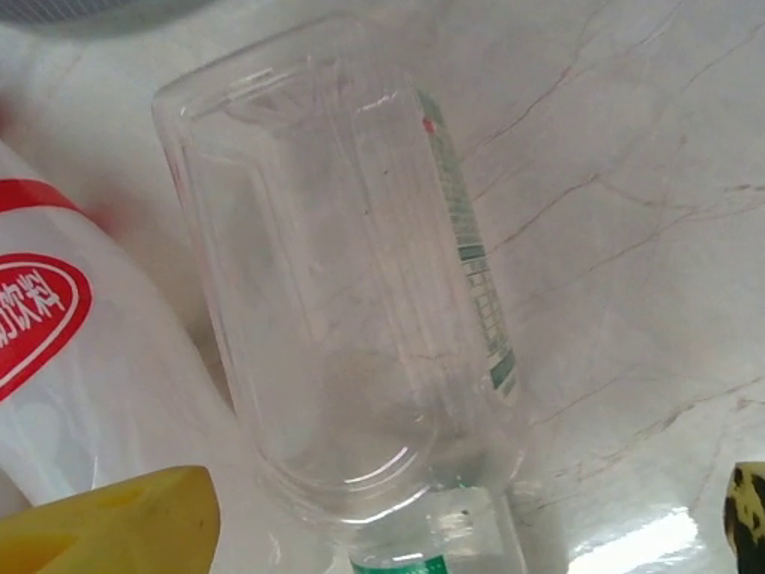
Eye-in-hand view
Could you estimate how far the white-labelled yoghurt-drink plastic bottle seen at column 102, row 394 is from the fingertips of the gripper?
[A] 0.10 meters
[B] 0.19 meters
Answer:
[A]
